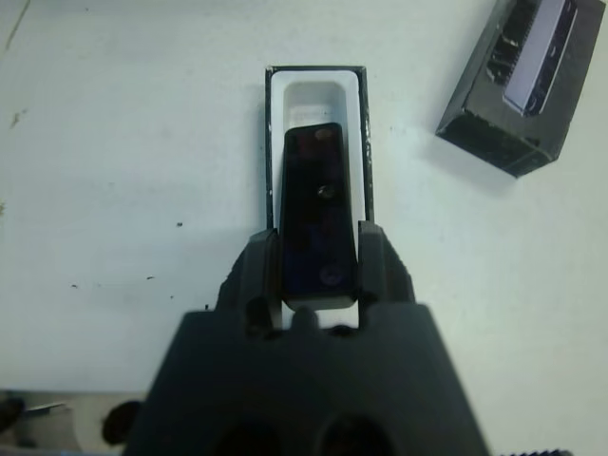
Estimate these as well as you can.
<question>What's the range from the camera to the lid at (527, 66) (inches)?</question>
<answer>about 5.6 in</answer>
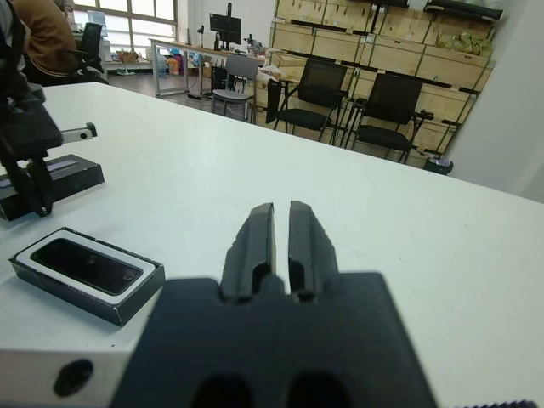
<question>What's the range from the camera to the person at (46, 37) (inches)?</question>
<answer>about 65.3 in</answer>
